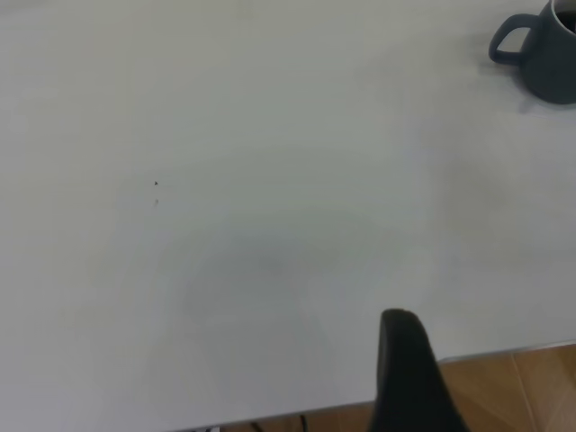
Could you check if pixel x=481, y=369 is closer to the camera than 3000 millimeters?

Yep

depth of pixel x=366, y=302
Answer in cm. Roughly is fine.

Approximately 48 centimeters.

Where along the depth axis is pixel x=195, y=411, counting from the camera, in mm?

Approximately 448 millimeters.

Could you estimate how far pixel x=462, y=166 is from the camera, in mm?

The camera is 536 millimeters from pixel x=462, y=166.

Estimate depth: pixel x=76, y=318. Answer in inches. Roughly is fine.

Around 19 inches.

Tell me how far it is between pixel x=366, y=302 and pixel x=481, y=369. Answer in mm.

Somewhere around 1020 millimeters.

